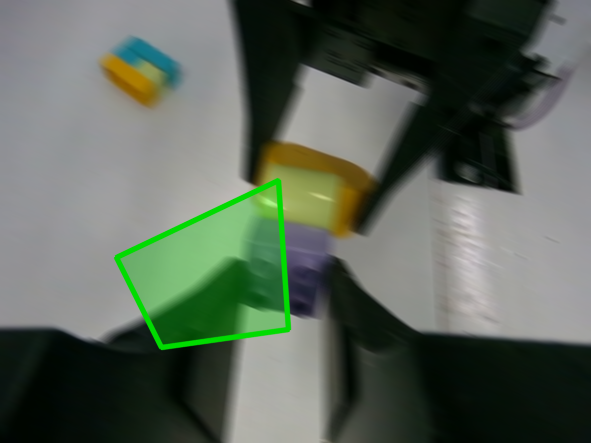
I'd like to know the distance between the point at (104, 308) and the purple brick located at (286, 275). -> 30.8 cm.
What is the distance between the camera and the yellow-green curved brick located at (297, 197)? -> 14.6 cm.
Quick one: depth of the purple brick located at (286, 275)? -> 13.4 cm.
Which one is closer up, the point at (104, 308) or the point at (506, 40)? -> The point at (506, 40).
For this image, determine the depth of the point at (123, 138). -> 43.0 cm.
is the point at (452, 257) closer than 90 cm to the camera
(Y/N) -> Y.
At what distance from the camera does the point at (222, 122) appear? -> 45.9 cm.
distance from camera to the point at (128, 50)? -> 43.4 cm.
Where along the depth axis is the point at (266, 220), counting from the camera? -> 14.5 cm.
